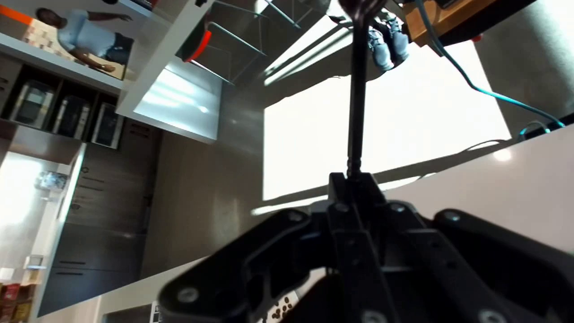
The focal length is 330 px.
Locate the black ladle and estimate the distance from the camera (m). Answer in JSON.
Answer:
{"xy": [358, 97], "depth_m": 0.141}

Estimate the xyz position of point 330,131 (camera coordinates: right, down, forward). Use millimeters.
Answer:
(254, -192, 2033)

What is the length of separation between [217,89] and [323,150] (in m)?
2.149

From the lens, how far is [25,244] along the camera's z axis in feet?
12.899

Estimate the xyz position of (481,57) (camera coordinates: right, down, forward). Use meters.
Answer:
(0.792, -0.433, 1.357)

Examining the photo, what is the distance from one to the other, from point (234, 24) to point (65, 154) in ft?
9.972

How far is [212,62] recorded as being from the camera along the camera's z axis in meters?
3.536

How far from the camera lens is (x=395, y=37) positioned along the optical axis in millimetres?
1697

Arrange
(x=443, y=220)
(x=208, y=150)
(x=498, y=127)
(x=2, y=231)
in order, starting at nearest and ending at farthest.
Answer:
(x=443, y=220) → (x=498, y=127) → (x=208, y=150) → (x=2, y=231)

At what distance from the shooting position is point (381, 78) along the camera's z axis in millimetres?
1823

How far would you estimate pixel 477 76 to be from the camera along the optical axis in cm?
134.8

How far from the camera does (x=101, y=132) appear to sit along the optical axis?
14.912 ft

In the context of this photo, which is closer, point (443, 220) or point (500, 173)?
point (443, 220)

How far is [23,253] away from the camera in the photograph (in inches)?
153.03

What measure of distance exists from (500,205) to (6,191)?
5225 millimetres

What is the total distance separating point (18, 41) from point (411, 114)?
15.105 feet

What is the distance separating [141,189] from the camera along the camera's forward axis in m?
4.480

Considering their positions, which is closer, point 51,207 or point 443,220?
point 443,220
